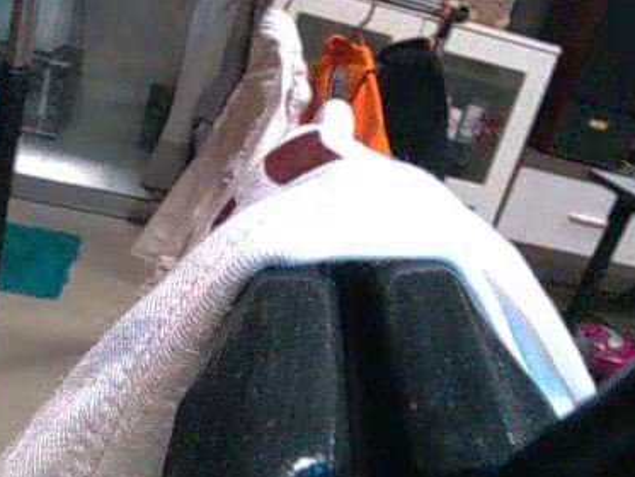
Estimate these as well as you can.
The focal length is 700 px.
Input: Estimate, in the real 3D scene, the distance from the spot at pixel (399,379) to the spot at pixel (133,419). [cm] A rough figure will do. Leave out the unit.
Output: 4
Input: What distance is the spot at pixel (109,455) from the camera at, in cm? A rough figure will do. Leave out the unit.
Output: 8
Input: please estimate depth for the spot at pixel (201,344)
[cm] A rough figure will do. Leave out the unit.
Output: 8
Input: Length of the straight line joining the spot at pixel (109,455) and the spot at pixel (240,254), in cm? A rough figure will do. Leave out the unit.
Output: 3
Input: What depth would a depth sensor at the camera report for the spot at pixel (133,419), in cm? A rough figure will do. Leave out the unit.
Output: 8
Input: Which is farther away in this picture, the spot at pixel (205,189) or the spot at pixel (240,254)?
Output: spot at pixel (205,189)
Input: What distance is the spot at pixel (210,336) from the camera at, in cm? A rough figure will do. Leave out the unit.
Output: 8
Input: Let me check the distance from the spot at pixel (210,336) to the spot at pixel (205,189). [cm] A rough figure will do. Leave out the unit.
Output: 83
